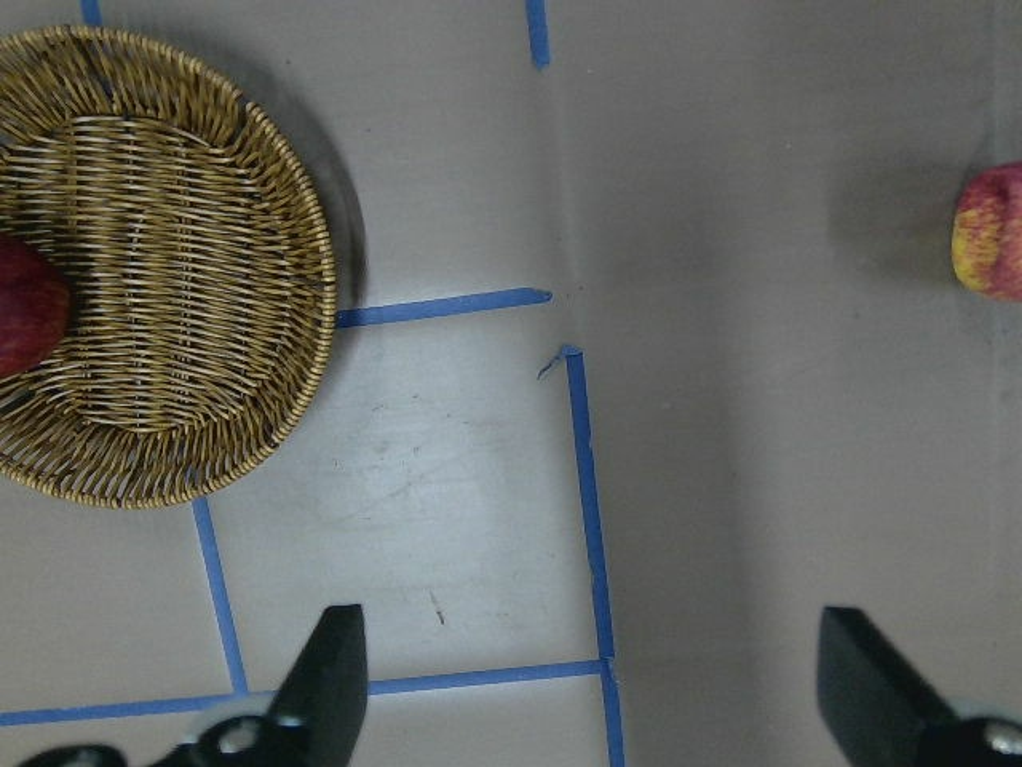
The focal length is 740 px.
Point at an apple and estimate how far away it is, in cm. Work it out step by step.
Pixel: (34, 288)
Endpoints: (35, 250), (35, 366)
Apparent size = 366 - 250 = 116 px
Physical size: about 6.3 cm
Distance from the camera = focal length * physical size / apparent size = 740 * 6.3 / 116 = 40.2 cm
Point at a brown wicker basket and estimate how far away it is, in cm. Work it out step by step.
Pixel: (150, 179)
Endpoints: (167, 47), (167, 504)
Apparent size = 504 - 47 = 457 px
Physical size: about 24.0 cm
Distance from the camera = focal length * physical size / apparent size = 740 * 24.0 / 457 = 38.9 cm
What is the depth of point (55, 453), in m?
0.428
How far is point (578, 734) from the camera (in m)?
0.477
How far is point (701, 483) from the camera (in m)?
0.441
